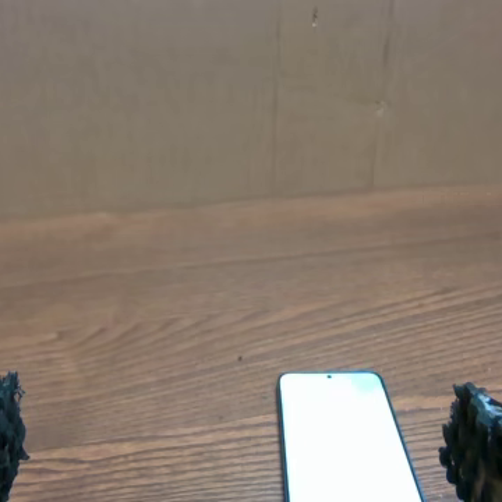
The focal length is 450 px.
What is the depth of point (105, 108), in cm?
55.5
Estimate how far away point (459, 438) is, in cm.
9.6
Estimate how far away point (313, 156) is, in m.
0.629
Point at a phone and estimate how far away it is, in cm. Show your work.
Location: (346, 460)
Endpoints: (282, 439), (400, 435)
Apparent span = √((400 − 282)² + (439 − 435)²) = 118 px
Actual span ≈ 7.5 cm
Distance = focal length × actual span ÷ apparent span = 450 × 7.5 ÷ 118 = 28.6 cm
